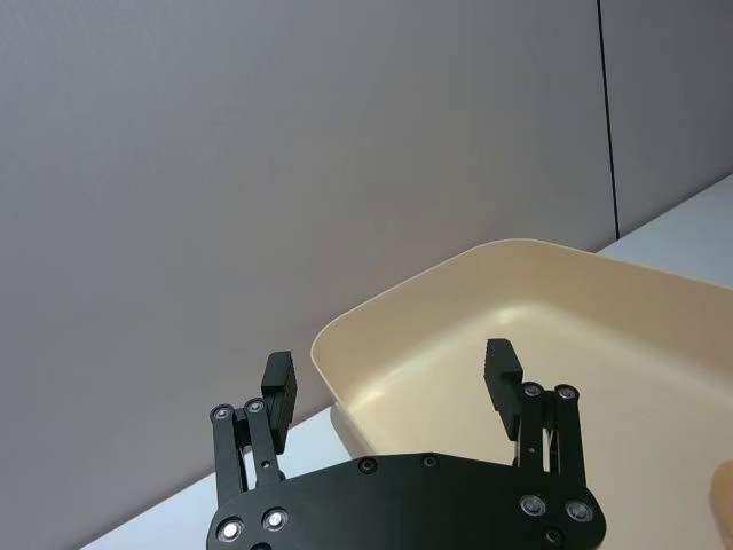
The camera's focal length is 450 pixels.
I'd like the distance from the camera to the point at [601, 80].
Close to 19.1 inches.
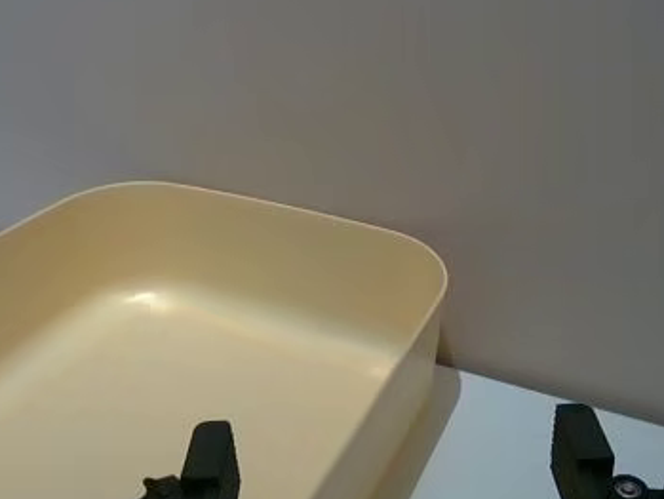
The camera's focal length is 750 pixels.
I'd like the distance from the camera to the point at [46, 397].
Close to 17.0 inches.
